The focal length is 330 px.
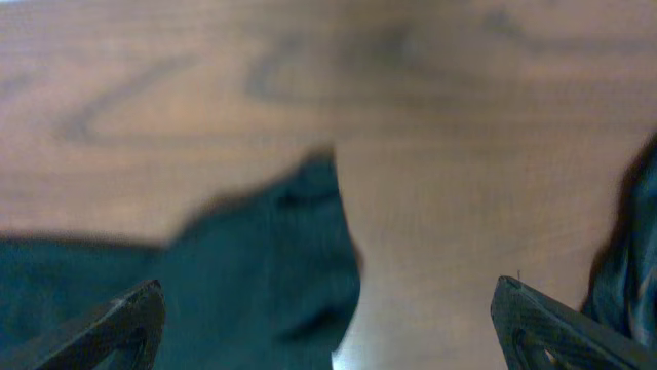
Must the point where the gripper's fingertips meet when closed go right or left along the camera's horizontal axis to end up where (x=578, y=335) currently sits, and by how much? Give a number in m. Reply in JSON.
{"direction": "right", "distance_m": 0.049}

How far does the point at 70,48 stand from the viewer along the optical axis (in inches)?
9.31

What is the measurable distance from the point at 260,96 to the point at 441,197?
0.141 meters

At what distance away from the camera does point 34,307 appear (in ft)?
0.774

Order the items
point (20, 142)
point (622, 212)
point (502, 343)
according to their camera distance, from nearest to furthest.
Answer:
point (502, 343) → point (622, 212) → point (20, 142)

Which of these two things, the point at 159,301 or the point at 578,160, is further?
the point at 578,160

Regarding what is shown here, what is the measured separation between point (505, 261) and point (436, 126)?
0.330 ft

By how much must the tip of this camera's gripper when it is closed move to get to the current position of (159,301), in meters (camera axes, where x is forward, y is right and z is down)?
(0.000, -0.047, -0.001)

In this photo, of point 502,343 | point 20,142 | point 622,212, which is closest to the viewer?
point 502,343

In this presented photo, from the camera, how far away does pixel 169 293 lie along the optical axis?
0.758ft

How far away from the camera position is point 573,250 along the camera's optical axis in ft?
0.715

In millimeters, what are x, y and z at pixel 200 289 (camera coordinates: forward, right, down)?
(230, -86, 73)

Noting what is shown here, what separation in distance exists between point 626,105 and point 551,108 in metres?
0.048

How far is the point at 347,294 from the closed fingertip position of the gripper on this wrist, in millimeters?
137

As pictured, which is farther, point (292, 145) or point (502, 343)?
point (292, 145)

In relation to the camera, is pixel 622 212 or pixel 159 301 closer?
pixel 159 301

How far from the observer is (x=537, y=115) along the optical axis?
220 millimetres

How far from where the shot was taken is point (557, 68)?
22.0 centimetres

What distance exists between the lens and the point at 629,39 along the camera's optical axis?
217 mm

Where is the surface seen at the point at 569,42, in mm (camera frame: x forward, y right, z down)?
(219, 162, -94)

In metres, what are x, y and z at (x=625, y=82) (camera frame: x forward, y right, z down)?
(0.217, 0.198, -0.066)

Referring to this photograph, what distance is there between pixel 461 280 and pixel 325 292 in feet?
0.299

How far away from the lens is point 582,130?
0.717 ft

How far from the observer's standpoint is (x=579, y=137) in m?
0.219

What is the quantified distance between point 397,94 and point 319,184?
0.265ft

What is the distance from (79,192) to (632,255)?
1.208 ft

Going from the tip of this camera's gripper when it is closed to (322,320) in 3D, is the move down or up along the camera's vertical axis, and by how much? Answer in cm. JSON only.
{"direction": "down", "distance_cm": 5.8}
